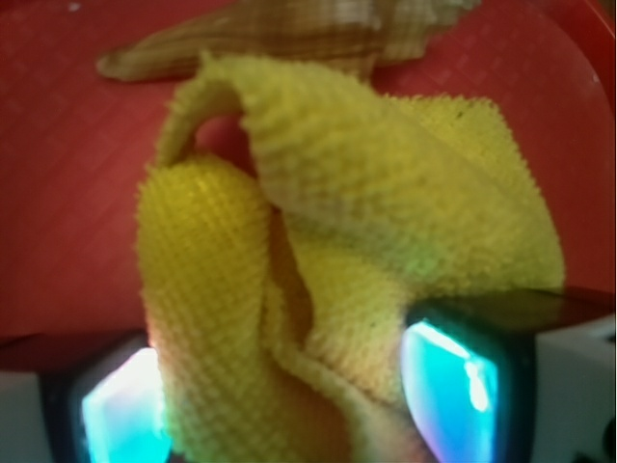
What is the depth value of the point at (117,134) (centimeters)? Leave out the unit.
7.6
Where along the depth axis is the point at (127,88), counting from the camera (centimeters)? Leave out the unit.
7.7
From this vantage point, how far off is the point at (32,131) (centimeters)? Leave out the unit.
7.2
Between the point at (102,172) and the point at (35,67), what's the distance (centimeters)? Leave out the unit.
3.3
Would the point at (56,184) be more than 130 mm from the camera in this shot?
No
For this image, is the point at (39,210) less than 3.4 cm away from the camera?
No
